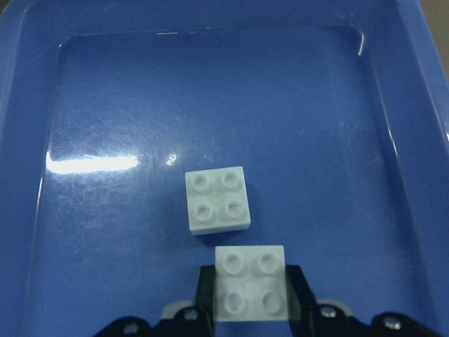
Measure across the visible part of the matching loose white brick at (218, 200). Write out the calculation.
Real size ≈ 3.2 cm
Edges: (187, 204), (247, 197)
Size in pixels = √((247 - 187)² + (204 - 197)²) = 60 px
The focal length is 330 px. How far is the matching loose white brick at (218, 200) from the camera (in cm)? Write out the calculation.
Depth = focal length × real size / size in pixels = 330 × 3.2 / 60 = 17.6 cm
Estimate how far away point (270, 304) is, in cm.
14.2
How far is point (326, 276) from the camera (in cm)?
17.8
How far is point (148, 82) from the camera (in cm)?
22.0
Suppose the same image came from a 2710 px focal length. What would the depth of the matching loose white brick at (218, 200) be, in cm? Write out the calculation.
Depth = focal length × real size / size in pixels = 2710 × 3.2 / 60 = 144.5 cm
